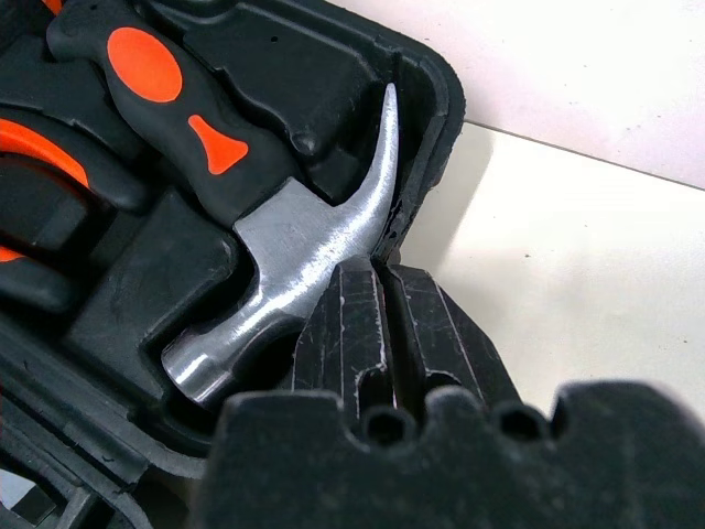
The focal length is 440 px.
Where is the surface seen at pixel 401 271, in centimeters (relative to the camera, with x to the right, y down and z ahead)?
(1.4, 0.2, 10.9)

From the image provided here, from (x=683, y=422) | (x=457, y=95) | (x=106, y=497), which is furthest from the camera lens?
(x=457, y=95)

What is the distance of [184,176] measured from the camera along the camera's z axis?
0.138 metres

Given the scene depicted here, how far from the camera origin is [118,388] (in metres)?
0.111

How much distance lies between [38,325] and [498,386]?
0.121 meters

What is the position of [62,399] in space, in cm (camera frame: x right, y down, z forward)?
(-7.2, 3.4, 10.9)

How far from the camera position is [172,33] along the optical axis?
0.513 ft

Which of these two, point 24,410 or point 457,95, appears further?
point 457,95

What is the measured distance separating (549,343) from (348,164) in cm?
8.4

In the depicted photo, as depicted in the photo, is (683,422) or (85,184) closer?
(683,422)

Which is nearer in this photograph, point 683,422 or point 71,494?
point 683,422

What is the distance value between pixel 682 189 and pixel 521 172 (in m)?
0.053

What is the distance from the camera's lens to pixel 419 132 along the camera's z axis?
0.468 ft

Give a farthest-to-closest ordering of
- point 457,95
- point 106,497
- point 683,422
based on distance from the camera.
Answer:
point 457,95
point 106,497
point 683,422

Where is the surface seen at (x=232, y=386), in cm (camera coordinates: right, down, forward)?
(-3.1, 3.3, 11.8)

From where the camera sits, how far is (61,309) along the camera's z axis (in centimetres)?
12.1

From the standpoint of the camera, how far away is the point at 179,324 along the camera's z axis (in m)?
0.119

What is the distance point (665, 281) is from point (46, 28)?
228 mm

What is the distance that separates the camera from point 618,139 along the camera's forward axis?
5.81 inches

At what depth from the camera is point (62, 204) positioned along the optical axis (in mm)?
137

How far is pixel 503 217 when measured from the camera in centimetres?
15.0

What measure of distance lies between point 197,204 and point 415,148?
2.84 inches

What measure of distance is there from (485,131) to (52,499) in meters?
0.177
